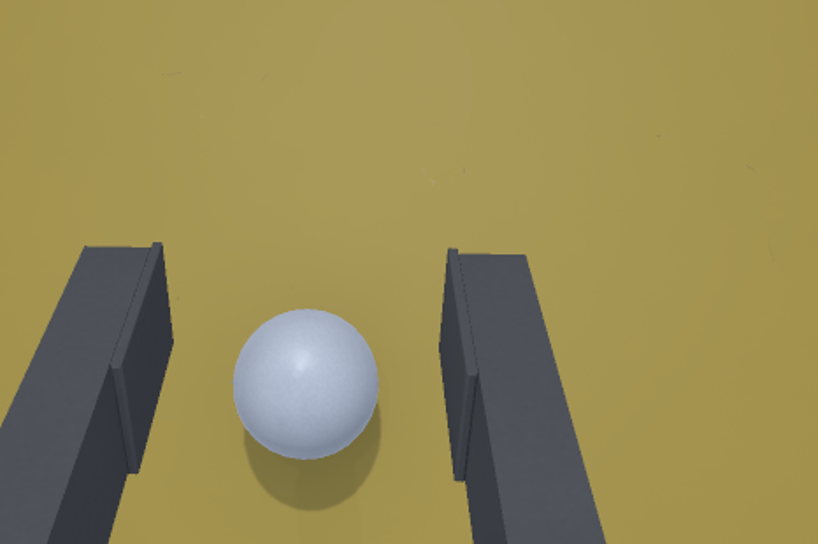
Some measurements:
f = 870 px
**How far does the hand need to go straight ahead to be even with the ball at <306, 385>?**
6.5 centimetres

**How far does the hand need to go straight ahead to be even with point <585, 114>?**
15.6 centimetres

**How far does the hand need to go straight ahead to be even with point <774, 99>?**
15.7 centimetres

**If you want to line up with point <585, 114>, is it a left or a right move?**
right

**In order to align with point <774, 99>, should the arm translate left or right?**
right

